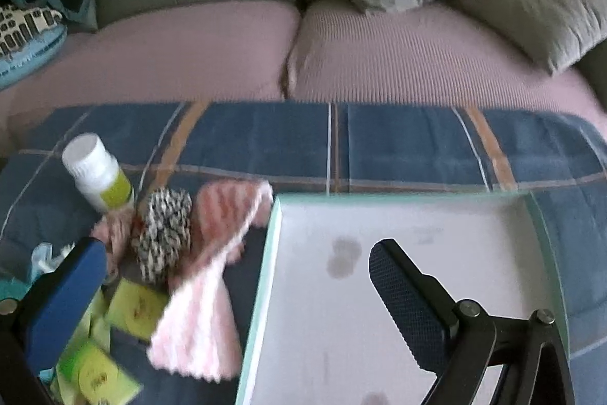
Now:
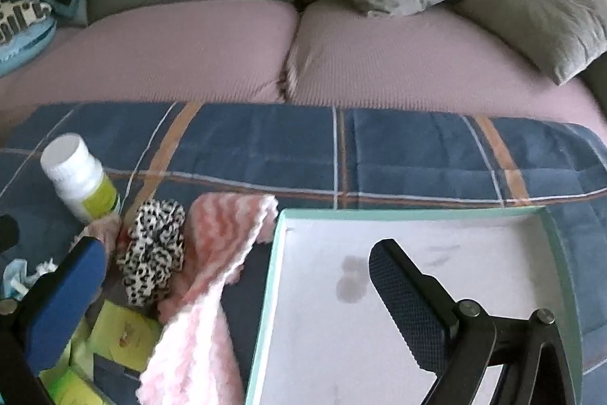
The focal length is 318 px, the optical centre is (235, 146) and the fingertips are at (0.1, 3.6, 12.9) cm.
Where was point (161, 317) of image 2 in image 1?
[170, 291]
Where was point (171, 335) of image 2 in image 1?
[178, 302]
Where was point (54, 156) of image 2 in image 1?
[74, 154]
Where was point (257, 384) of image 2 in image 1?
[254, 351]
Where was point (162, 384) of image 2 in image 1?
[169, 346]
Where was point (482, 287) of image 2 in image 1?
[466, 268]
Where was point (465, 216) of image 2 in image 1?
[451, 201]
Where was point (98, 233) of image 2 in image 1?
[115, 221]
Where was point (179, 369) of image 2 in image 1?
[184, 333]
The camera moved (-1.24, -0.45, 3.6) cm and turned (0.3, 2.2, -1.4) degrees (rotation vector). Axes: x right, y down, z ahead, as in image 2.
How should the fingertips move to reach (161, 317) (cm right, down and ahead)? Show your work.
Same point in image 1: (170, 291)
Lens distortion: too large to triangulate
Depth ≈ 21.4 cm
Right of the camera ≈ -5.6 cm
Down from the camera ≈ 13.1 cm
From the fingertips = (right, down, depth) − fingertips = (-5.6, 13.1, 21.4) − (0.1, 3.6, 12.9) = (-5.7, 9.5, 8.5) cm
Between the fingers? no
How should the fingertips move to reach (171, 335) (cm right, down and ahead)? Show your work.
Same point in image 1: (178, 302)
Lens distortion: too large to triangulate
Depth ≈ 16.6 cm
Right of the camera ≈ -3.8 cm
Down from the camera ≈ 11.5 cm
From the fingertips = (right, down, depth) − fingertips = (-3.8, 11.5, 16.6) − (0.1, 3.6, 12.9) = (-3.9, 7.9, 3.7) cm
Between the fingers? no
